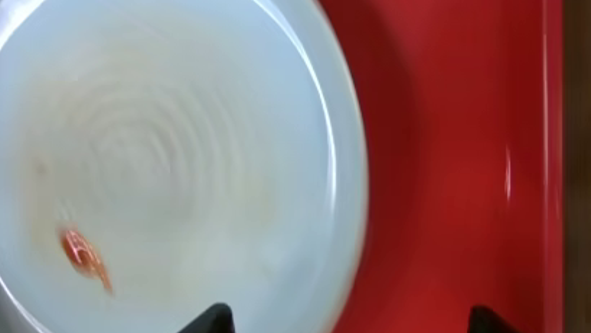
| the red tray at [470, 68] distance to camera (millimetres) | 142 |
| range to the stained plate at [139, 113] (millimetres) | 171 |
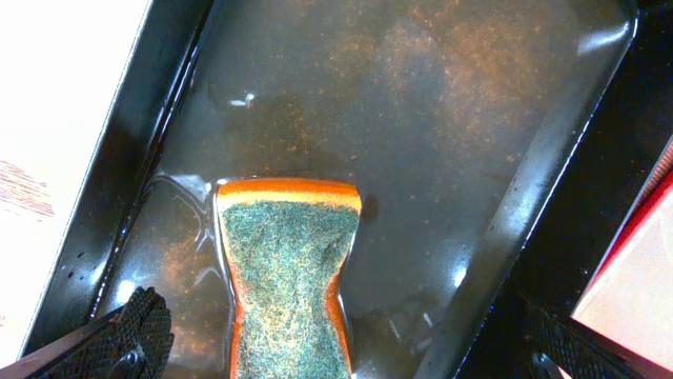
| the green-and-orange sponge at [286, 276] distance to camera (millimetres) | 130 |
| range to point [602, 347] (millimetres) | 64 |
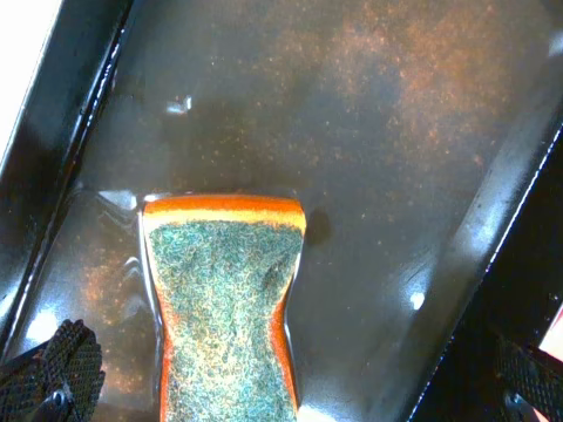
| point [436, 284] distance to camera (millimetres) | 170 |
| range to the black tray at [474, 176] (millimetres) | 162 |
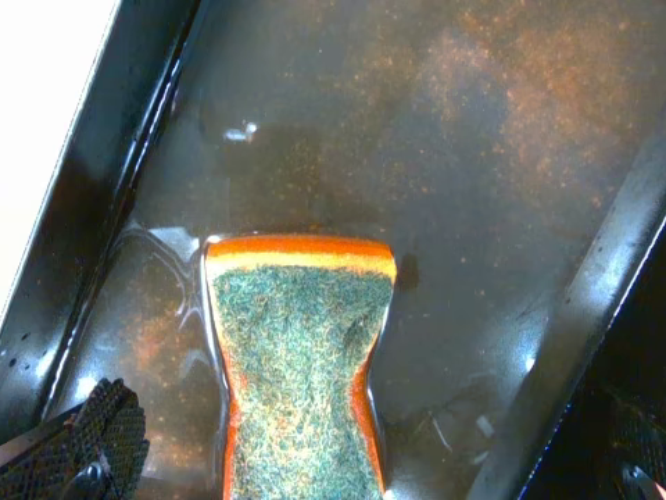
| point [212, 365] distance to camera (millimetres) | 152 |
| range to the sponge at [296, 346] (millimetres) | 129 |
